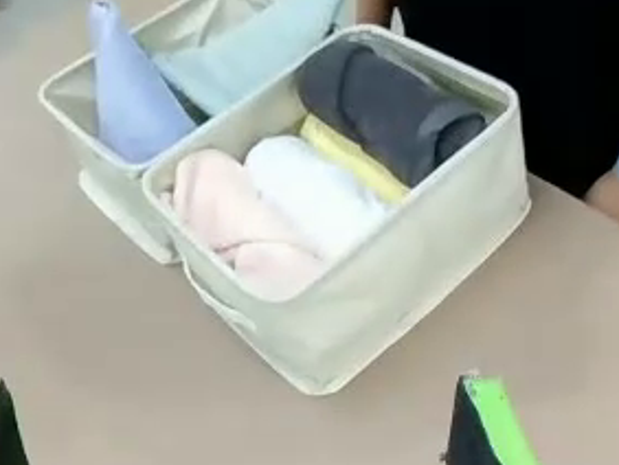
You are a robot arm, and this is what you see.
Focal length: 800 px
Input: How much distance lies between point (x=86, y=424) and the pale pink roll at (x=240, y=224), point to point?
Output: 0.231 meters
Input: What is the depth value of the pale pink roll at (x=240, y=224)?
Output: 0.693 meters
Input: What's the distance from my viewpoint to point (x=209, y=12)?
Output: 0.920 meters
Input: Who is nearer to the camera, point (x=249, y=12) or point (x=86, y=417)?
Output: point (x=86, y=417)
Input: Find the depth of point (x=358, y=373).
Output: 0.672 meters
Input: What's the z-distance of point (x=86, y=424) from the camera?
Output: 0.696 meters
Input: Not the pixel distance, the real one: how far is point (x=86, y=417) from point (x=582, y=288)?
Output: 0.457 meters
